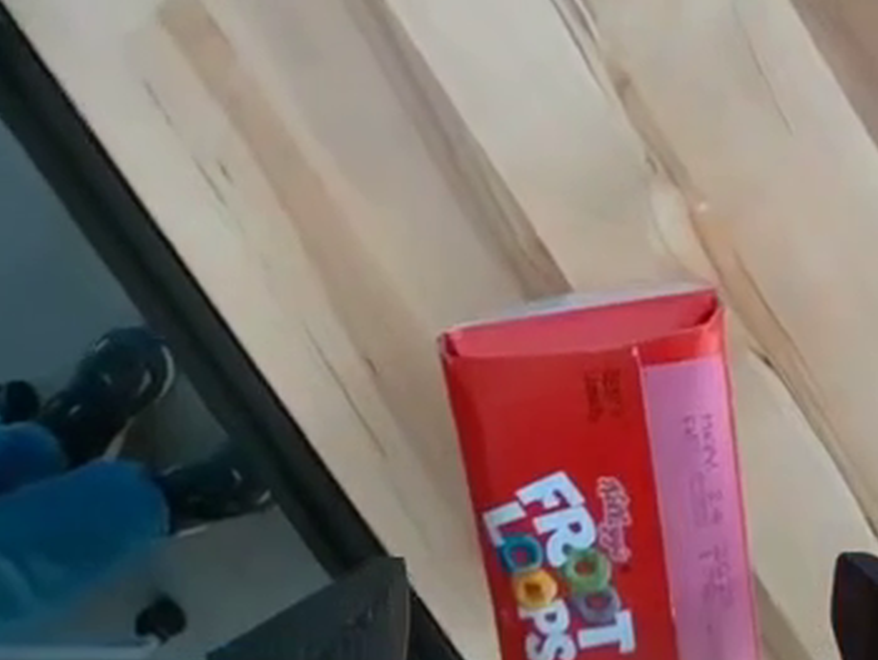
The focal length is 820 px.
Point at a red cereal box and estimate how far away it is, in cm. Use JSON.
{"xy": [598, 538], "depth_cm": 11.9}
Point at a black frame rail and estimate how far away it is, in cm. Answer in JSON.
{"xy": [186, 322], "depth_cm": 25.5}
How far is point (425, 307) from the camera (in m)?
0.243
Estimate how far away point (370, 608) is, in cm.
8.9
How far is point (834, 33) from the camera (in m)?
0.211
